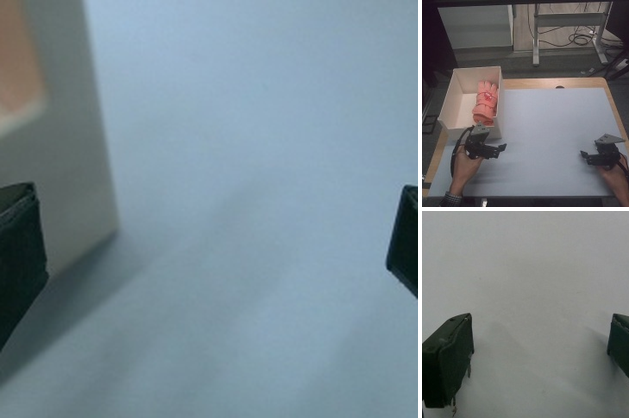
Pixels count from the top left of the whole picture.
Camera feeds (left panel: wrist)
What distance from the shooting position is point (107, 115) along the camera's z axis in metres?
0.21

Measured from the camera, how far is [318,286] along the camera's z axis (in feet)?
0.58

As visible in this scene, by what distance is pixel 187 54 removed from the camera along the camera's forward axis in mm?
248

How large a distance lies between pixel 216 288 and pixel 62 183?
8.1cm

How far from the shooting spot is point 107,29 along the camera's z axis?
25.1cm

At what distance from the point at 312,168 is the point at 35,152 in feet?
0.49

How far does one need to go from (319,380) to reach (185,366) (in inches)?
2.18

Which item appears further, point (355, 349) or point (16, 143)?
point (355, 349)

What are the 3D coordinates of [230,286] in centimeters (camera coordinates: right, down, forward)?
(1.0, 3.5, 17.2)

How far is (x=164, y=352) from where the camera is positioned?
15.3 cm

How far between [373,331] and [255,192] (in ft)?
0.28

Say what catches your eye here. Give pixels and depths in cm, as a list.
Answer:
- box wall [66,164]: 12.7 cm

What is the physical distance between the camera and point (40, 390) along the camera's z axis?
13.9 centimetres

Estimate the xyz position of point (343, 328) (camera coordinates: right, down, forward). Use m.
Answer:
(0.059, 0.053, 0.169)

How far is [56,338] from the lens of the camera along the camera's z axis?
0.491ft

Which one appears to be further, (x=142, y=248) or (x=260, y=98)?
(x=260, y=98)

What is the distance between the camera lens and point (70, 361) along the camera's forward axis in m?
0.15

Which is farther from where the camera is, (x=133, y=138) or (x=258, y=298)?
(x=133, y=138)
